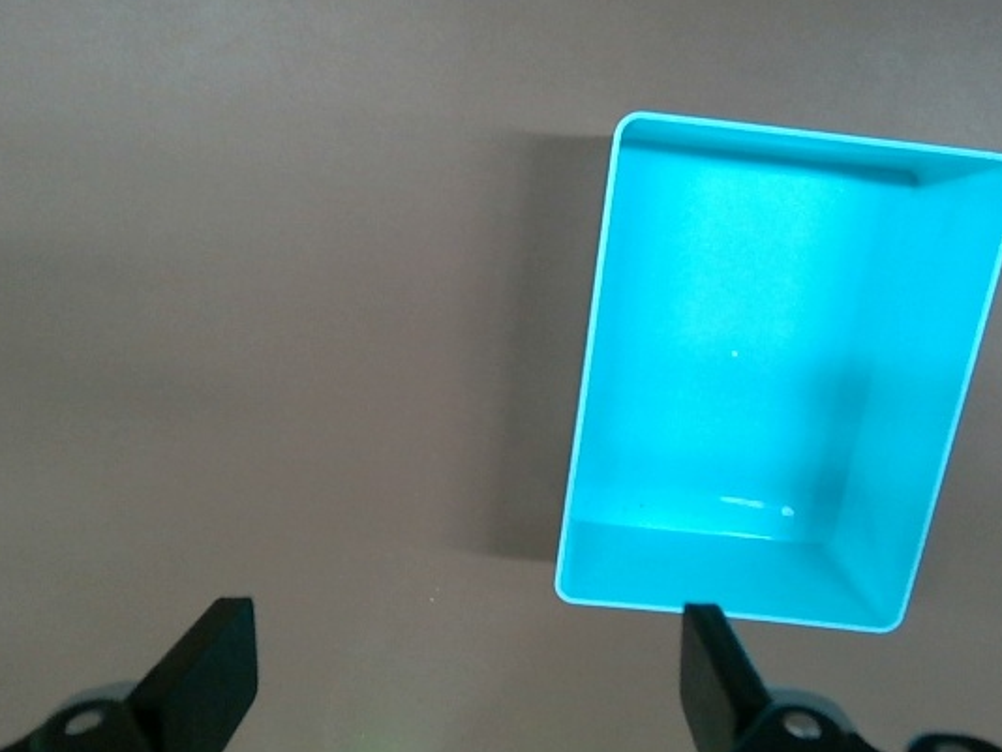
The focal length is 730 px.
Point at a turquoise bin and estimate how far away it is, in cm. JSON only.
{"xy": [783, 372], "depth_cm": 55.4}
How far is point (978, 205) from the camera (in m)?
0.436
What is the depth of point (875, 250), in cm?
53.0
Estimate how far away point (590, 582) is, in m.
0.508
